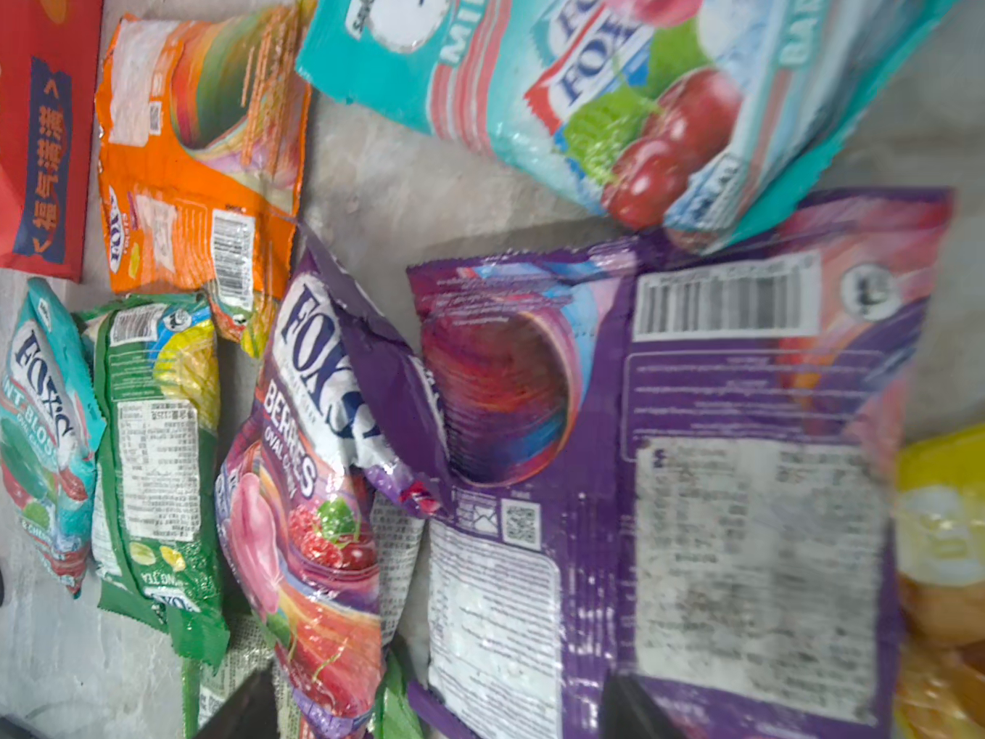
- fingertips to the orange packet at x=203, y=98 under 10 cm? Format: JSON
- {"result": false}
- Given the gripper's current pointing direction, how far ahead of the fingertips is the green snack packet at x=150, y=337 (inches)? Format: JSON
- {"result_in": 5.9}
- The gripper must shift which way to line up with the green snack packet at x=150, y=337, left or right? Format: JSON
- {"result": "left"}
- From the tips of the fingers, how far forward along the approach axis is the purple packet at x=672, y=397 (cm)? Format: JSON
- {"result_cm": 4.1}
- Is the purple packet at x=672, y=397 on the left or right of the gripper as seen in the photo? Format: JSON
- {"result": "right"}
